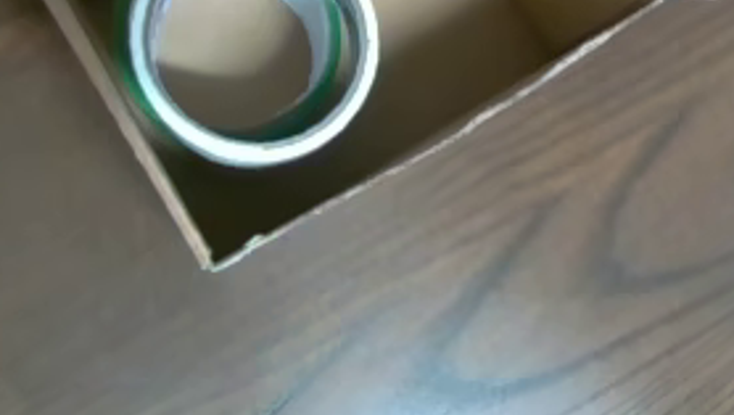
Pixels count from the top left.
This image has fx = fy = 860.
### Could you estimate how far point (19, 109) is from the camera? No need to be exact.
0.37 m

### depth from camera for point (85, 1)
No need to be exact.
0.37 m

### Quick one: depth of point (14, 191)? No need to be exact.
0.36 m

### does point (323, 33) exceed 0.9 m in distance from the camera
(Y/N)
N

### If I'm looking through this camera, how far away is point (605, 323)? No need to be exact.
0.40 m

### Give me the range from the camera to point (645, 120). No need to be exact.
0.41 m

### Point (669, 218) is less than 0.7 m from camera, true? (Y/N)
Y

